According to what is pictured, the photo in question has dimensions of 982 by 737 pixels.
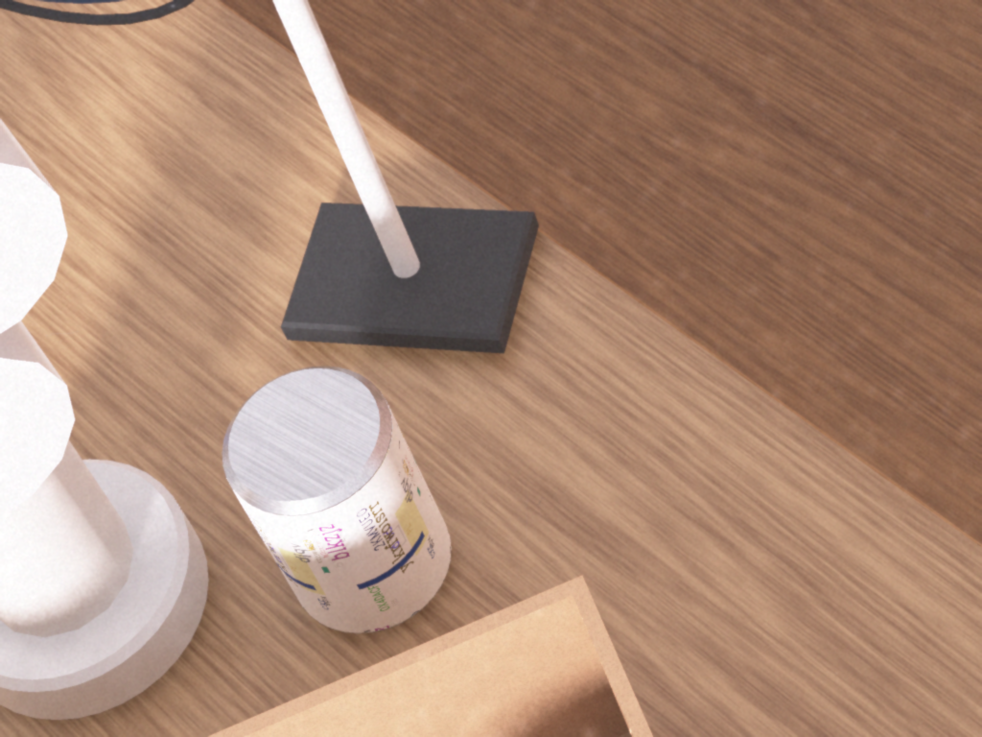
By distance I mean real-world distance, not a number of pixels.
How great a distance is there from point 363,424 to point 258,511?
57 mm

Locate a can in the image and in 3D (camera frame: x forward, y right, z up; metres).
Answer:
[338, 498], at (1.064, -0.063, -0.053)

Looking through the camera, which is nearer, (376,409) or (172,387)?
(376,409)

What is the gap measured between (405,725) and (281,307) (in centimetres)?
30.3

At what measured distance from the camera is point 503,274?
1228 millimetres

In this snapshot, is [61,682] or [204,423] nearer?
[61,682]

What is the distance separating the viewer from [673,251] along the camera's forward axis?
7.104 ft

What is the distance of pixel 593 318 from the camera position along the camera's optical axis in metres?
1.220

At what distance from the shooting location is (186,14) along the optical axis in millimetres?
1399

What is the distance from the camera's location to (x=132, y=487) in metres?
1.183

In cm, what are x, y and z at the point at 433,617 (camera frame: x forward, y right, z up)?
(114.8, -2.5, -11.0)

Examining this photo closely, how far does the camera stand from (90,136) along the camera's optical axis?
1.364m

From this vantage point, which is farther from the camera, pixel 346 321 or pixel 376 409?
pixel 346 321

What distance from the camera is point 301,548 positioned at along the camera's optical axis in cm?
108.9

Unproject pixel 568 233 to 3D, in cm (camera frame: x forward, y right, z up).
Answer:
(220.3, 6.6, 11.4)

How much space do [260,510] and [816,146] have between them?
1.206 meters

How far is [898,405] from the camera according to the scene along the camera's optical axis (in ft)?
6.656

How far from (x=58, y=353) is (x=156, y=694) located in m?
0.208
